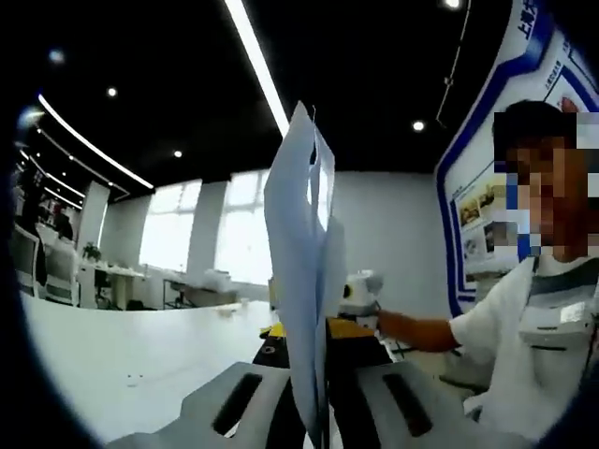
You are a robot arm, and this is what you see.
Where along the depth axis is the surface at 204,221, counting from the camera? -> ~294.4cm.
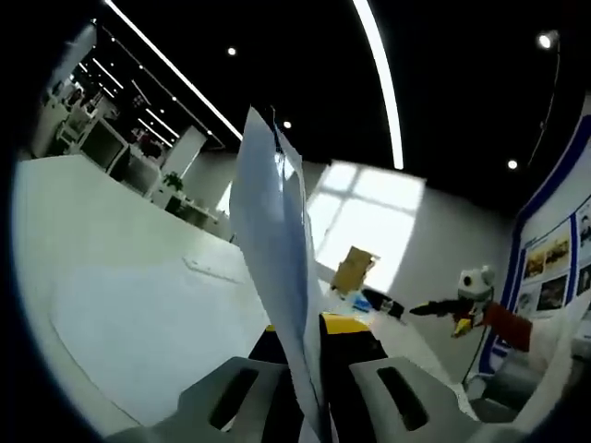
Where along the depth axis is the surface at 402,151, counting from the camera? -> ~215.4cm.
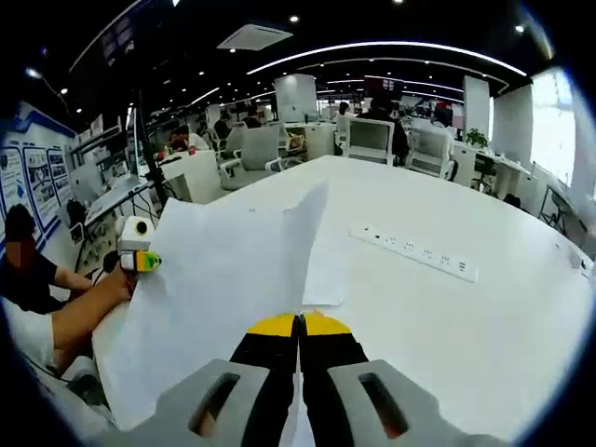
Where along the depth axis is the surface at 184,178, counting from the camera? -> ~179.4cm.
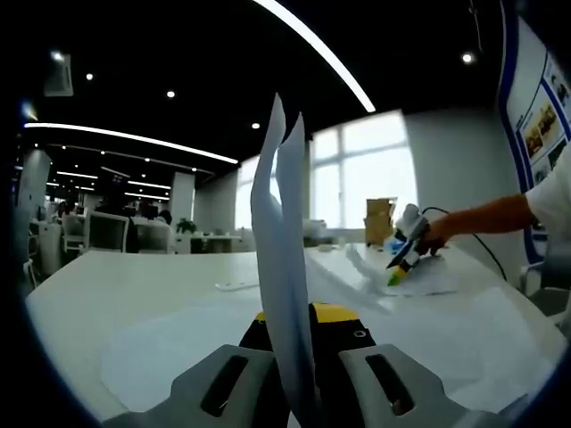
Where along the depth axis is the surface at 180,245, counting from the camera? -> ~244.9cm.
